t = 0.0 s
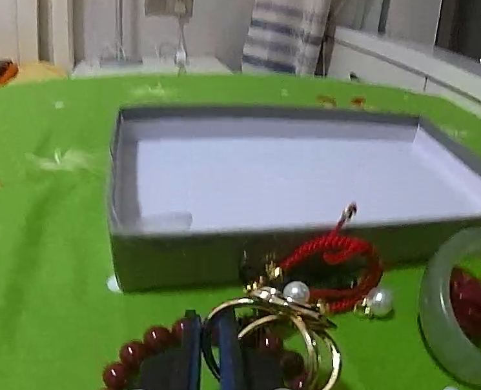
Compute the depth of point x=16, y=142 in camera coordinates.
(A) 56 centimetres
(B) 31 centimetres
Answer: (B)
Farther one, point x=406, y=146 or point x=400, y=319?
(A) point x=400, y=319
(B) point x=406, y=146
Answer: (B)
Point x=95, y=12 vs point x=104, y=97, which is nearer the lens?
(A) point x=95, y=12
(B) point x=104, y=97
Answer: (B)
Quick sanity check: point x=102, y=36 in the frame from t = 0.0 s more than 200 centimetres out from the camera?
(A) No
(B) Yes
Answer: (A)
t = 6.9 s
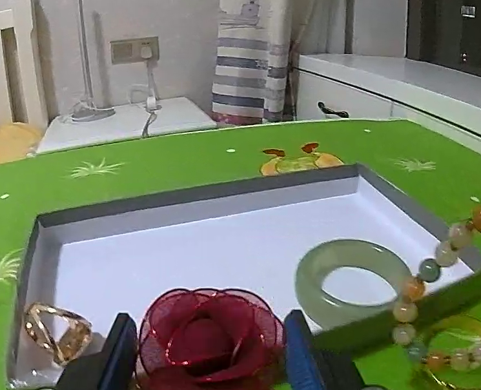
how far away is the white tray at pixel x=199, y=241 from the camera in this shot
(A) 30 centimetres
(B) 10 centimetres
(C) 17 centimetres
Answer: (A)
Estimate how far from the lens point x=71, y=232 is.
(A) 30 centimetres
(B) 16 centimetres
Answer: (A)
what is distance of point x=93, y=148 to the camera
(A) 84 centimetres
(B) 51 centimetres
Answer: (B)
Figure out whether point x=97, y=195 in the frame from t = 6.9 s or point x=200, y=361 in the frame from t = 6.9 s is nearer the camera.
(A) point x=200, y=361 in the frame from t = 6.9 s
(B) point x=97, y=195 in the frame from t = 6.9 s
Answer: (A)
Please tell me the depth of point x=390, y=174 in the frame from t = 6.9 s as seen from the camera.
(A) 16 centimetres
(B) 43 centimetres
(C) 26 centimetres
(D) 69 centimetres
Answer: (B)
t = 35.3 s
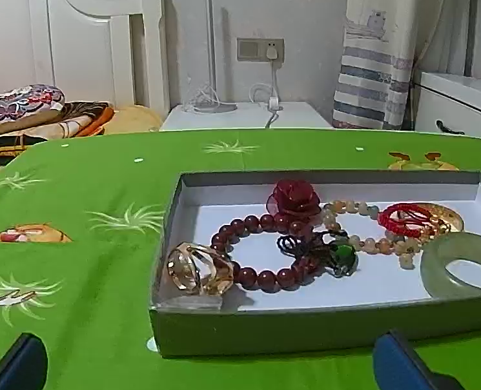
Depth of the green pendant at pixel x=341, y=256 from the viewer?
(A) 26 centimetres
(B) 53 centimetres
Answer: (A)
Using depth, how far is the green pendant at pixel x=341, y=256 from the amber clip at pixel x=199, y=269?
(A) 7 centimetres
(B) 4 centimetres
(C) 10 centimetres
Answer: (C)
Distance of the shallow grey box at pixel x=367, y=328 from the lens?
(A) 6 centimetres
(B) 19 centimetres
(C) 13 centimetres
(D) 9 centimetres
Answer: (B)
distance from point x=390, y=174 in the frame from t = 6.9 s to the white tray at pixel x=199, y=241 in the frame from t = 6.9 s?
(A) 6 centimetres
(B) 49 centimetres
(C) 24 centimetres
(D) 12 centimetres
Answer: (C)
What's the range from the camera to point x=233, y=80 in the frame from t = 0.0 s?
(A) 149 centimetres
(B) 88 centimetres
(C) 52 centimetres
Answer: (C)
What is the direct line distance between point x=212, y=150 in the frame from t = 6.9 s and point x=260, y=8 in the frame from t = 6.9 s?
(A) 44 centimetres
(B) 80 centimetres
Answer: (B)
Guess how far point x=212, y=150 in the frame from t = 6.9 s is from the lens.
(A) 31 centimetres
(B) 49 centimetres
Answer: (B)
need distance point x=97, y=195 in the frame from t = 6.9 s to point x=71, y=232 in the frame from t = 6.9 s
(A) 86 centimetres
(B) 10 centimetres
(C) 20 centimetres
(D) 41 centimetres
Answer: (B)
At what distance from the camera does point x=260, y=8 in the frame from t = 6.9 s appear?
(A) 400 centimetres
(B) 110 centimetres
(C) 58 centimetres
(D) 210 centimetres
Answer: (B)
